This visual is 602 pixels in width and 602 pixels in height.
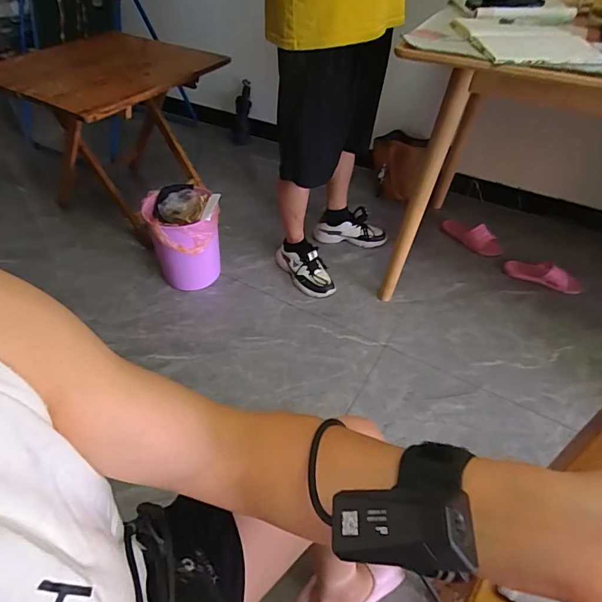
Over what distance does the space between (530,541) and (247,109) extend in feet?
6.811

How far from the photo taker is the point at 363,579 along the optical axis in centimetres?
75.5

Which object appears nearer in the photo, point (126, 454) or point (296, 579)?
point (126, 454)

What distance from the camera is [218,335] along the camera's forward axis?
1230 mm

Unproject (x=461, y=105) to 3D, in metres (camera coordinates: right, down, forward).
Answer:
(0.368, -0.449, 0.973)

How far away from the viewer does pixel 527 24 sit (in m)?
0.939

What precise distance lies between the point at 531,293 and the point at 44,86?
163.5 cm

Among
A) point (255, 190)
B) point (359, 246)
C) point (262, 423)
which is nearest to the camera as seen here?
point (262, 423)

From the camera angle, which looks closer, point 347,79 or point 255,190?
point 347,79

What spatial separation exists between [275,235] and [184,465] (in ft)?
4.333

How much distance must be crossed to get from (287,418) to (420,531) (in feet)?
0.474

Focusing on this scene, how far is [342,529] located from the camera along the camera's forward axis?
22.6 centimetres

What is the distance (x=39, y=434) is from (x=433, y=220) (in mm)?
1639

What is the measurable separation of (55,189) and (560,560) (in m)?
2.255

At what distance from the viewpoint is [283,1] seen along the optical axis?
2.822ft

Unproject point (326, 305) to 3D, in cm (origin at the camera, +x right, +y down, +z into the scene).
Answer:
(7.8, 1.2, 133.3)

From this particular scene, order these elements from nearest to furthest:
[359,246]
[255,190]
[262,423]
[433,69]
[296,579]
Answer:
[262,423] → [296,579] → [433,69] → [359,246] → [255,190]

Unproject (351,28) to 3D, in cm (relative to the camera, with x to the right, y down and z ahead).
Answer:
(10.6, -57.9, 88.6)

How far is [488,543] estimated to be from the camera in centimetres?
22.1

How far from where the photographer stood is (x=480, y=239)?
153.3 centimetres

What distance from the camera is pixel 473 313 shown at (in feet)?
4.391

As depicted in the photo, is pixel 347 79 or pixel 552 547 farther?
pixel 347 79

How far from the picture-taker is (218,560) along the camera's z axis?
0.493 m
